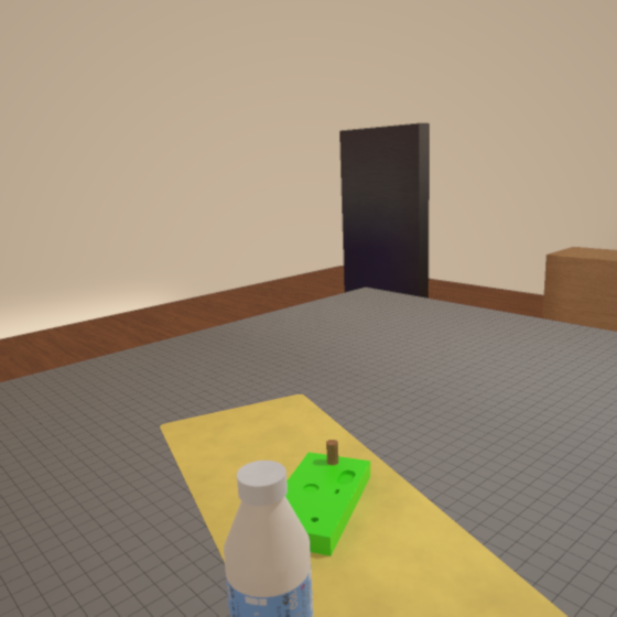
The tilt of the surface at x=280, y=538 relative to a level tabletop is 67 degrees.
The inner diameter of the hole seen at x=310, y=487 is 17 millimetres.
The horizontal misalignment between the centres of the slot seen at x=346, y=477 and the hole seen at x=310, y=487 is 42 millimetres.
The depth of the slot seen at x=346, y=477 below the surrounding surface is 5 millimetres.
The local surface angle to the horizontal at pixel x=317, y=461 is 0 degrees.
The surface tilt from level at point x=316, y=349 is 0 degrees.
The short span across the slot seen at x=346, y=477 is 16 millimetres.
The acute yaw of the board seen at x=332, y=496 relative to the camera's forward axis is 21 degrees.
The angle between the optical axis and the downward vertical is 76 degrees.
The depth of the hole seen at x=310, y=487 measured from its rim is 3 millimetres.
